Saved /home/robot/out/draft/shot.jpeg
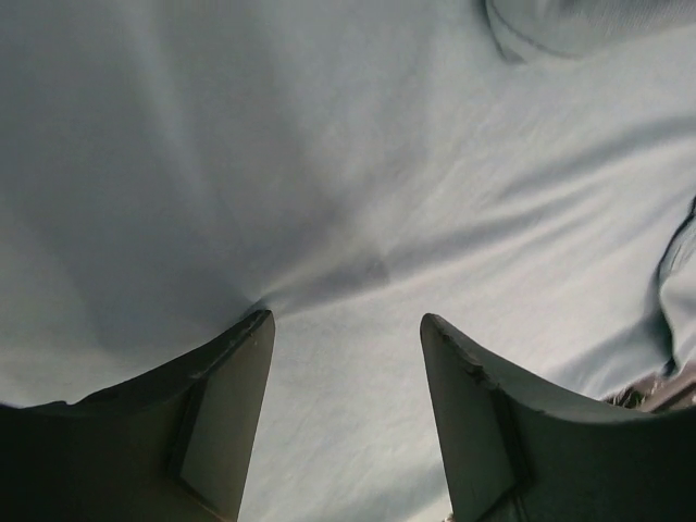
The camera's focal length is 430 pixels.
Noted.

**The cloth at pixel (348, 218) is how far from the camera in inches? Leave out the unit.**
5.8

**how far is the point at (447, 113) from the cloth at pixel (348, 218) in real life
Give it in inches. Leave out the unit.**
1.9

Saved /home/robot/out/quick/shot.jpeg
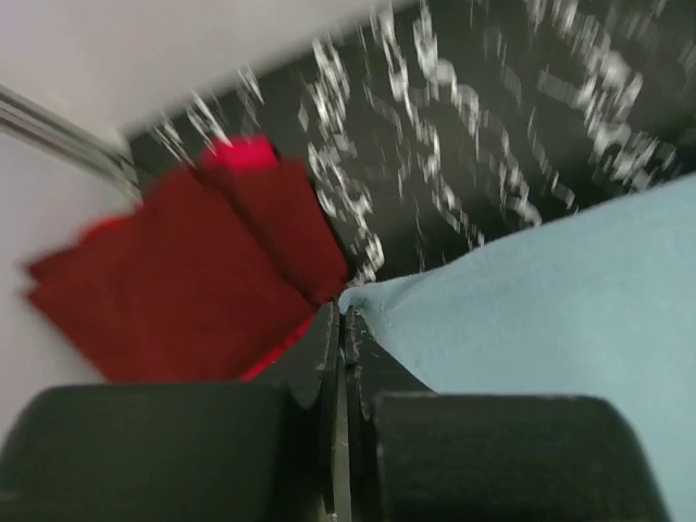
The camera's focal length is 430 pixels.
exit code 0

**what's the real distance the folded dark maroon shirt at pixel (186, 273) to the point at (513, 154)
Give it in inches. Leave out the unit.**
13.0

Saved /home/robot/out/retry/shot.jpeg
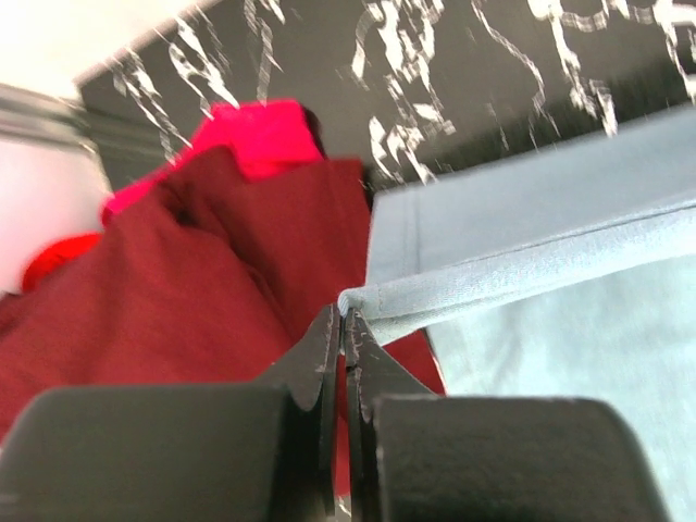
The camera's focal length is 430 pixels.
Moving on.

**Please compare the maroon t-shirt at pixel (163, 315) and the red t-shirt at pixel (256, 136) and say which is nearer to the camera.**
maroon t-shirt

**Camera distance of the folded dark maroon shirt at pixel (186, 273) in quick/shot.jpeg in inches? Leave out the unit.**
14.9

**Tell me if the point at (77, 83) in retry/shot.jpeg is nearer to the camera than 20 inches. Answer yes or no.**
Yes

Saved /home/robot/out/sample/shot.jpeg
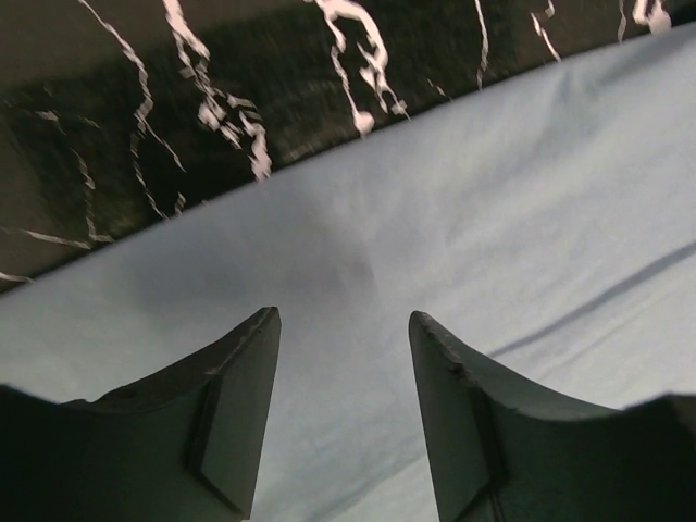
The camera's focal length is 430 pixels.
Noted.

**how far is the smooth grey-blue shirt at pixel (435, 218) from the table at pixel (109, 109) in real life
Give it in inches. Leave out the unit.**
4.8

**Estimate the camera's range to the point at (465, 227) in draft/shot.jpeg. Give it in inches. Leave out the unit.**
7.1

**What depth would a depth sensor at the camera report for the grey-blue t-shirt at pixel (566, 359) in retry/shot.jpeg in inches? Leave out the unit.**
9.8

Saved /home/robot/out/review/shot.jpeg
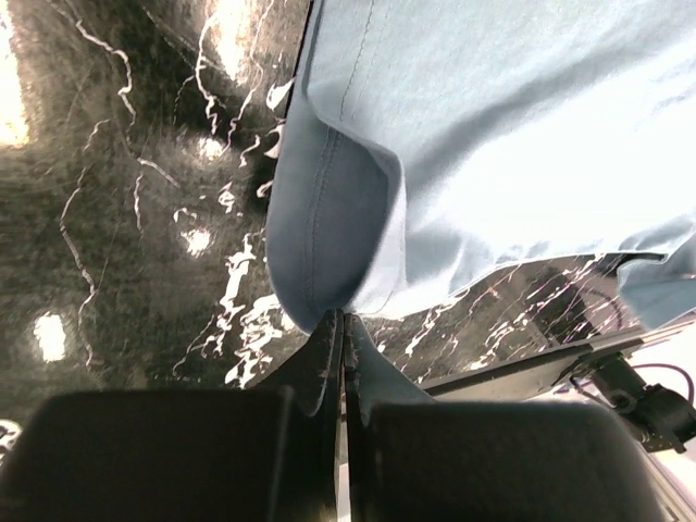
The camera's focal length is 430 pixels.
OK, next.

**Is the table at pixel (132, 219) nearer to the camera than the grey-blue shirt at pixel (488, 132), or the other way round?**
table

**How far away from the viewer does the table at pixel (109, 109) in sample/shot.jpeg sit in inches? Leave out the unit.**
5.1

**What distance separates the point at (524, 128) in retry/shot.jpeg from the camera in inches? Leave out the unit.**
9.6

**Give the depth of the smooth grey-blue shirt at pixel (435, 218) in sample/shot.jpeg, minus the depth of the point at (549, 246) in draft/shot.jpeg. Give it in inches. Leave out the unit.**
-1.8

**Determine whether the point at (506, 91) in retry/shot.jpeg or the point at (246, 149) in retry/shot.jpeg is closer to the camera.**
point at (506, 91) in retry/shot.jpeg

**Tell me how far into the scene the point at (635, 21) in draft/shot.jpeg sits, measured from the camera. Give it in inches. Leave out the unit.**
6.4

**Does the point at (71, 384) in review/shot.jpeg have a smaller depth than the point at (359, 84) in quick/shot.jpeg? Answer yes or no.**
Yes

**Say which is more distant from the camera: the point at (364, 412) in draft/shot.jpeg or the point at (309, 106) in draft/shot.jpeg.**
point at (364, 412) in draft/shot.jpeg

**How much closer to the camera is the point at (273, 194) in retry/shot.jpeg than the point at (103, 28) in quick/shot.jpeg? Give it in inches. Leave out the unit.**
5.7

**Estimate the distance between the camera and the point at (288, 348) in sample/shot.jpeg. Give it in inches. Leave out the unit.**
6.8

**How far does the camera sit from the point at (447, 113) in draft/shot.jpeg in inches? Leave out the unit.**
5.6

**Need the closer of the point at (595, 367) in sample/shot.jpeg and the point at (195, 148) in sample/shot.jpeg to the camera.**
point at (195, 148) in sample/shot.jpeg

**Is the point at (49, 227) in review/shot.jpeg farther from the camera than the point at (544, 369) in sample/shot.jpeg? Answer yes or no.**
No

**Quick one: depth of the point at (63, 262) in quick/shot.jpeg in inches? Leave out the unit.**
14.9

